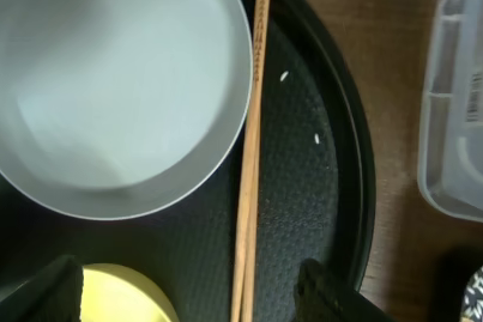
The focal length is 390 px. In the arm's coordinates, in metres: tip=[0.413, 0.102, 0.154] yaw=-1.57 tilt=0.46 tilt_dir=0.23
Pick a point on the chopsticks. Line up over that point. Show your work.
Chopsticks: pixel (252, 137)
Spot straight below the gripper: (215, 195)
Error right in the image ≈ 0.023 m
Error up in the image ≈ 0.037 m
Image right, in the arm's axes = (cos(yaw), sin(yaw)) = (cos(-1.57), sin(-1.57)) = (0.001, -1.000)
Image up, in the arm's axes = (-sin(yaw), cos(yaw)) = (1.000, 0.001)
Move = error right × image right + error up × image up = 0.023 × (0.001, -1.000) + 0.037 × (1.000, 0.001) = (0.037, -0.023) m
New position = tip + move = (0.413, 0.102) + (0.037, -0.023) = (0.450, 0.079) m
Length of the move = √(0.037² + (-0.023)²) = 0.044 m
Lined up before the move (within 0.02 m)? 0.044 ≥ 0.02, so no
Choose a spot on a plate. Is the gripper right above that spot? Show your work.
Plate: pixel (106, 64)
Spot straight below the gripper: (215, 195)
Error right in the image ≈ -0.073 m
Error up in the image ≈ 0.086 m
Image right, in the arm's axes = (cos(yaw), sin(yaw)) = (cos(-1.57), sin(-1.57)) = (0.001, -1.000)
Image up, in the arm's axes = (-sin(yaw), cos(yaw)) = (1.000, 0.001)
Move = error right × image right + error up × image up = -0.073 × (0.001, -1.000) + 0.086 × (1.000, 0.001) = (0.086, 0.073) m
New position = tip + move = (0.413, 0.102) + (0.086, 0.073) = (0.499, 0.175) m
Length of the move = √(0.086² + 0.073²) = 0.113 m
Lined up (within 0.02 m)? 0.113 ≥ 0.02, so no
